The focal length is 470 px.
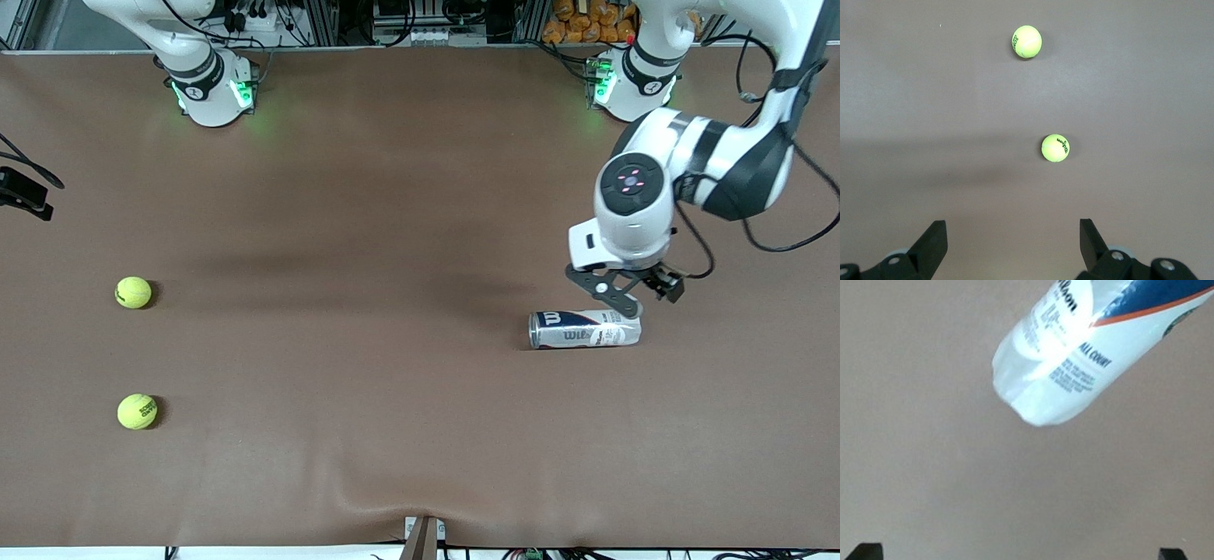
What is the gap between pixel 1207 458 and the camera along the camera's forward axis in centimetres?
35.7

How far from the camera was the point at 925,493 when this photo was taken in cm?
47.5

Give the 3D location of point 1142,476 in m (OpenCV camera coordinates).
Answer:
(0.096, 0.046, 0.383)

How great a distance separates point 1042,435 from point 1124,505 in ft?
0.305

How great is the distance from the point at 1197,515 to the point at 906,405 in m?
0.272

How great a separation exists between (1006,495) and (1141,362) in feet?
0.601

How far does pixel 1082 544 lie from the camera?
0.437 meters

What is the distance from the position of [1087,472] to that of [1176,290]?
195 mm

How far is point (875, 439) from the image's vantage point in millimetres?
464

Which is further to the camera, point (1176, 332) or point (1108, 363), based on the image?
point (1176, 332)

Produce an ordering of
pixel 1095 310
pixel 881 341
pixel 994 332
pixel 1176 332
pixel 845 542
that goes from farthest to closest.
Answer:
pixel 845 542
pixel 881 341
pixel 994 332
pixel 1176 332
pixel 1095 310

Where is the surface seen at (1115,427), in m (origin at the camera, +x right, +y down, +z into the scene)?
(0.071, 0.006, 0.371)

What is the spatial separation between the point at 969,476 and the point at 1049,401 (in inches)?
6.85

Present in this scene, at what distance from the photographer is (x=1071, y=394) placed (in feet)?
0.968

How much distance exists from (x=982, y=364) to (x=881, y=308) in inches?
3.90

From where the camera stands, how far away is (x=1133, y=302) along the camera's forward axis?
0.251 metres

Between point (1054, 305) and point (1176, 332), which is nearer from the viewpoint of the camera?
point (1054, 305)

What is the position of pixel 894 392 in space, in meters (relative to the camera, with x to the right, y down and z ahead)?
(-0.120, -0.026, 0.430)

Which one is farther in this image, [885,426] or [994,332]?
[885,426]

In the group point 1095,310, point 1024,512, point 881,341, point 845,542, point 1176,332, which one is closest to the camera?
point 1095,310

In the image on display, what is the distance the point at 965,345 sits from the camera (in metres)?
0.384

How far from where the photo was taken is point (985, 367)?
38.6cm

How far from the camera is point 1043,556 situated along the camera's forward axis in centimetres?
45.9
